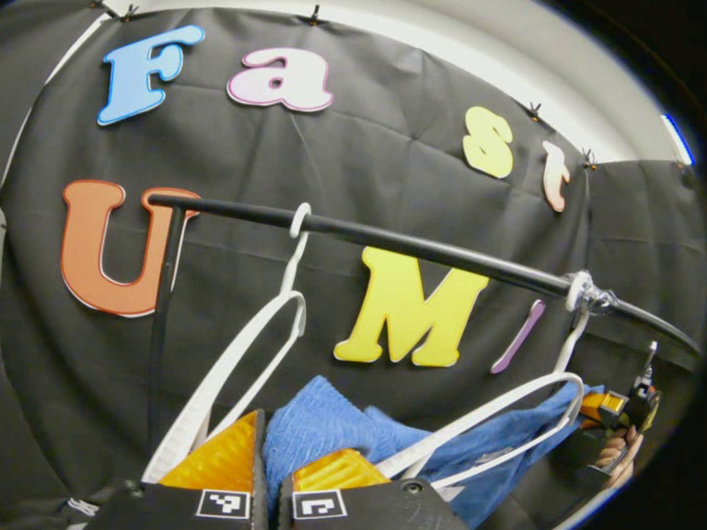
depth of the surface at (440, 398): 667mm
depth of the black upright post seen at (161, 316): 278mm
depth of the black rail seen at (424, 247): 207mm
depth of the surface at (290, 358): 529mm
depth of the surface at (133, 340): 421mm
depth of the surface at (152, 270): 426mm
